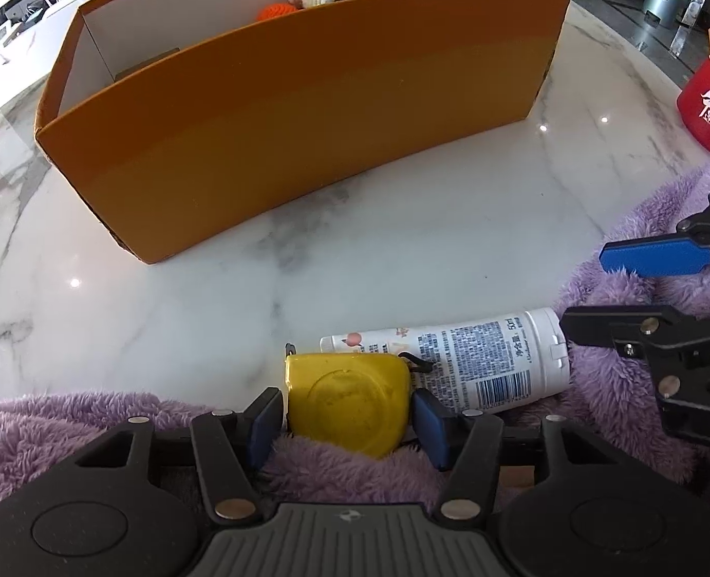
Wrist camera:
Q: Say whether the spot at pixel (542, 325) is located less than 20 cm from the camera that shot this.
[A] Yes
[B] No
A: A
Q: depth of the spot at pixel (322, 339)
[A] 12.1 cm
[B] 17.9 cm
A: B
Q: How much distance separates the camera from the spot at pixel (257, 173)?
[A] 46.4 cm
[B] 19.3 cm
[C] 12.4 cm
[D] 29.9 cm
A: B
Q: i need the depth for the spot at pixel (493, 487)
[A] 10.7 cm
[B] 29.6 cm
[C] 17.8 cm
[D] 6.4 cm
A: D
